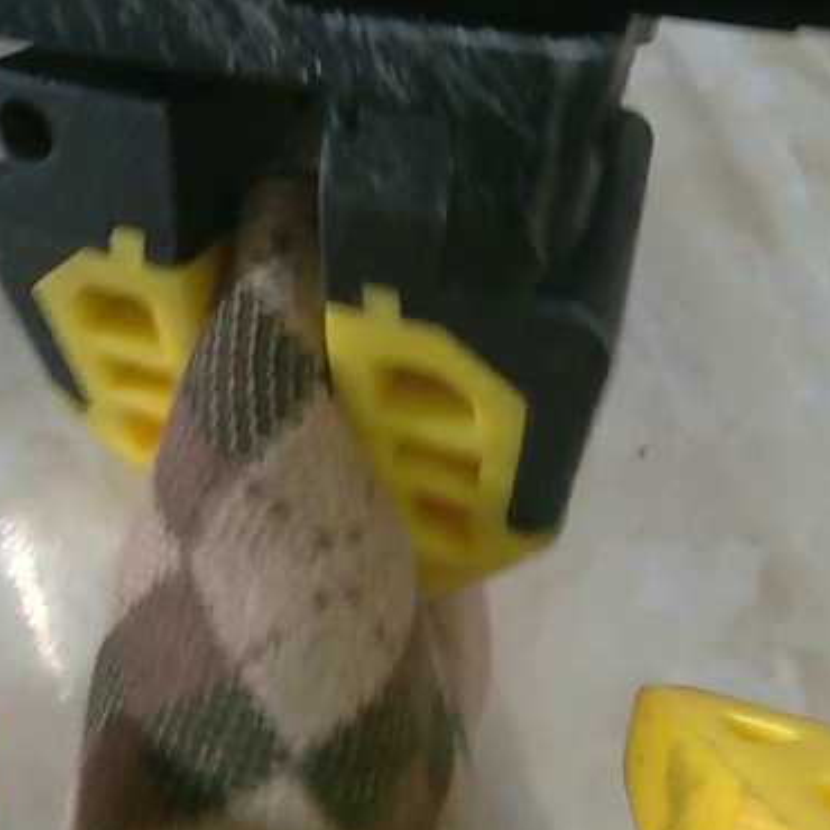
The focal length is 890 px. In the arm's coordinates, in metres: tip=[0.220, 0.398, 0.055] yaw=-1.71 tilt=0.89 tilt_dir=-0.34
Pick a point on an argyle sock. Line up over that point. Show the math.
Argyle sock: at (259, 638)
Where the gripper would land: (309, 733)
Error right in the image ≈ -0.007 m
Error up in the image ≈ 0.009 m
Image right, in the arm's axes = (cos(yaw), sin(yaw)) = (cos(-1.71), sin(-1.71)) = (-0.139, -0.990)
Image up, in the arm's axes = (-sin(yaw), cos(yaw)) = (0.990, -0.139)
Move = error right × image right + error up × image up = -0.007 × (-0.139, -0.990) + 0.009 × (0.990, -0.139) = (0.010, 0.006) m
Target = tip + move = (0.220, 0.398) + (0.010, 0.006) = (0.230, 0.404) m
Distance to move = √(0.010² + 0.006²) = 0.012 m
Already lined up (within 0.02 m)? 0.012 < 0.02, so yes
